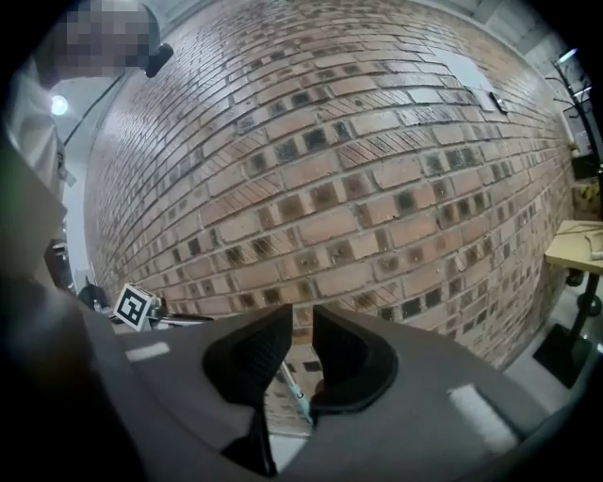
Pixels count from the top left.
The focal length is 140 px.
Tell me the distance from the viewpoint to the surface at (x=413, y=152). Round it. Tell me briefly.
The depth of the surface at (x=413, y=152) is 23 centimeters.
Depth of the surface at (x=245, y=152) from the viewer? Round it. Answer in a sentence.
From the viewpoint of this photo, the surface at (x=245, y=152) is 29 centimeters away.
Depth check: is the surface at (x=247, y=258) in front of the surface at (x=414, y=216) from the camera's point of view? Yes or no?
No
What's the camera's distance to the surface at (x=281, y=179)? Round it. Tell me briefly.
The camera depth at the surface at (x=281, y=179) is 29 centimeters.
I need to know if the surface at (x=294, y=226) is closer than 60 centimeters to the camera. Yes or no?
Yes
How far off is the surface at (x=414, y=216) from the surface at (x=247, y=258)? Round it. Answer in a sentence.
The actual distance between the surface at (x=247, y=258) and the surface at (x=414, y=216) is close to 37 centimeters.
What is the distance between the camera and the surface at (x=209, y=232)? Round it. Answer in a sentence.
The surface at (x=209, y=232) has a depth from the camera of 33 centimeters.
